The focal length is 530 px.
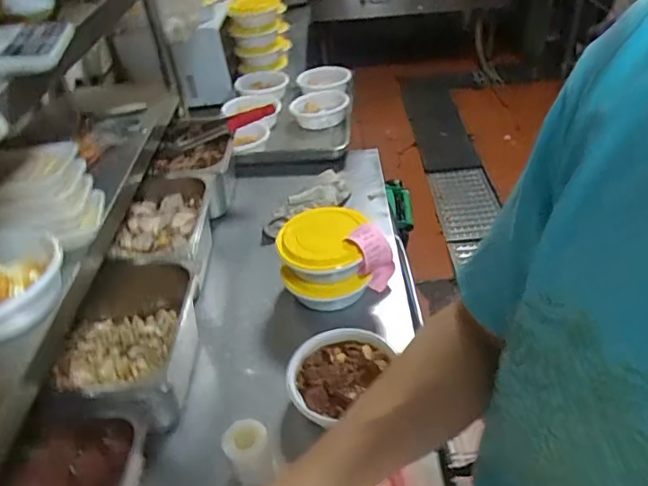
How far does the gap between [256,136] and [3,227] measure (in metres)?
0.806

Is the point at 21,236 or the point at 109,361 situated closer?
the point at 21,236

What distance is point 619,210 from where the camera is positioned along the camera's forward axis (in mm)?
262

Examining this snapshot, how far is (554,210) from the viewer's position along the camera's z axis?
31.2 centimetres

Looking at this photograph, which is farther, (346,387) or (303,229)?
(303,229)

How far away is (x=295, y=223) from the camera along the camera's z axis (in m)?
0.953

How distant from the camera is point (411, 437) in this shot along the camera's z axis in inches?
15.17

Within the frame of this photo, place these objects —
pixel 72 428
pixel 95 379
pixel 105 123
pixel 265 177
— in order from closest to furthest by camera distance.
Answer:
pixel 72 428
pixel 95 379
pixel 105 123
pixel 265 177

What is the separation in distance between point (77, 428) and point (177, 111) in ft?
2.802

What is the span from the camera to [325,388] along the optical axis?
763 mm

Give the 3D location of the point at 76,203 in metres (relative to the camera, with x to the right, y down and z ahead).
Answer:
(-0.370, -0.058, 0.791)

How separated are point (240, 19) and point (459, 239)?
1292mm

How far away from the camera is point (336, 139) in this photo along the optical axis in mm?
1561

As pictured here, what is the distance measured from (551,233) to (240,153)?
1.116 meters

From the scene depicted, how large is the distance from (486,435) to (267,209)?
88.2cm

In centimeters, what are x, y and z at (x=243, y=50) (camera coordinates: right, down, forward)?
(-27.5, -65.8, 180.9)

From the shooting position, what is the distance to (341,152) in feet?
4.440

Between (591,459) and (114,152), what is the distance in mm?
955

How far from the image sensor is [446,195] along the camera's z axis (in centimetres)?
257.9

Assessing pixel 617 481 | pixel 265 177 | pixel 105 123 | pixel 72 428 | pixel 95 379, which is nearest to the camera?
pixel 617 481

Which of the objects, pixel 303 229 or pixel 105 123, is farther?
pixel 105 123

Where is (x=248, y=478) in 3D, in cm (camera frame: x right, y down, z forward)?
(-9.7, 30.1, 67.6)

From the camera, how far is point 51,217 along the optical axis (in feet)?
2.498
